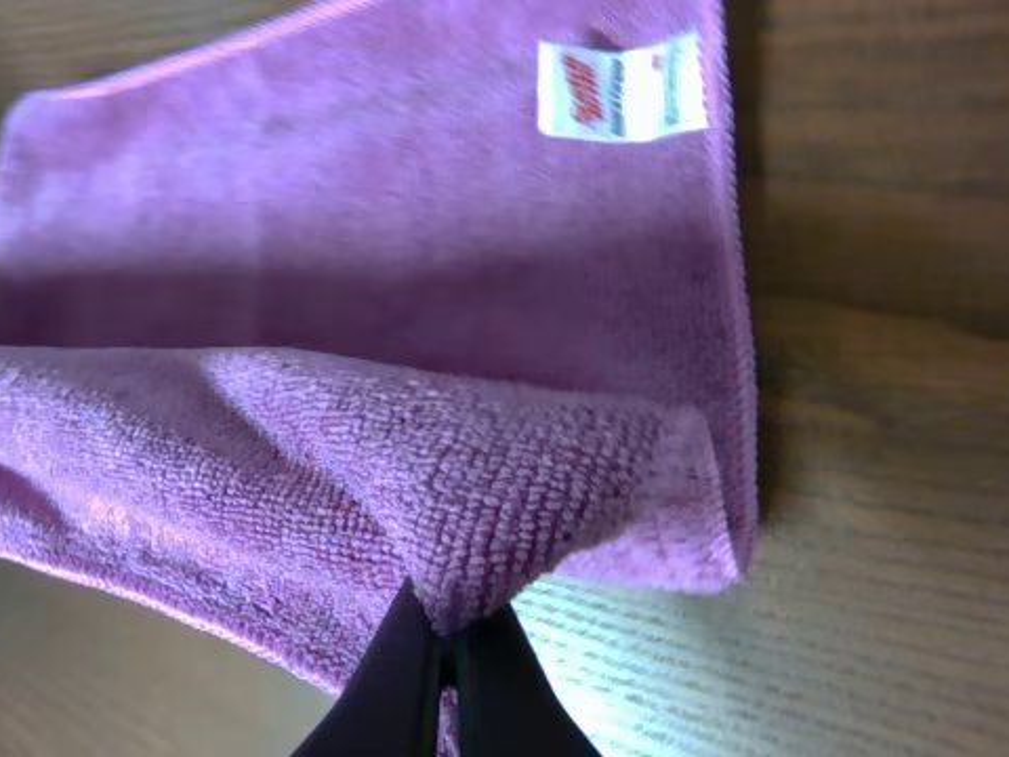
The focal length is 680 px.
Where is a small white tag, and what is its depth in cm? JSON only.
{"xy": [614, 95], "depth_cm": 15.7}
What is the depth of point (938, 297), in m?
0.128
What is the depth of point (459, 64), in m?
0.179
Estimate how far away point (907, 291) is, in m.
0.130
